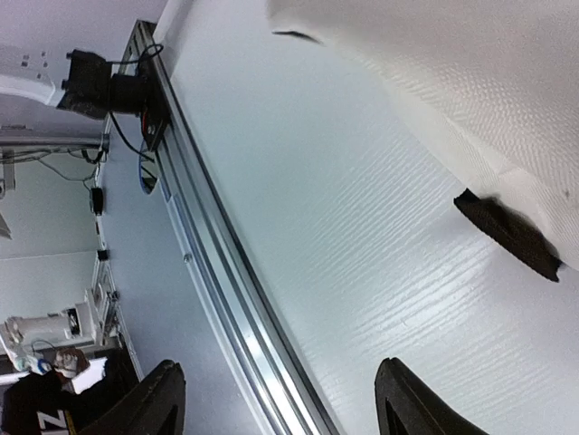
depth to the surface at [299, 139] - 0.243 meters
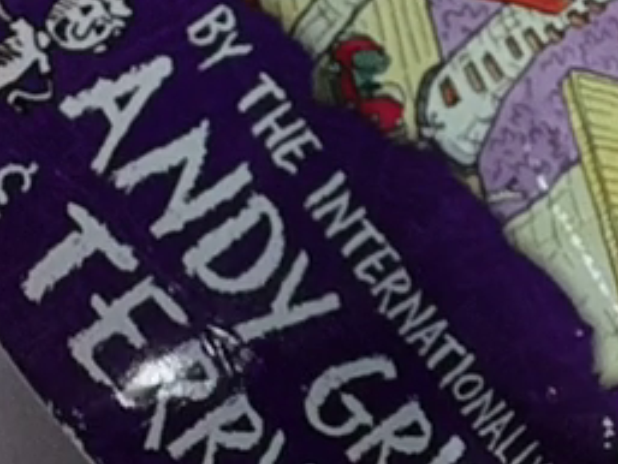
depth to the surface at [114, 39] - 0.070 meters
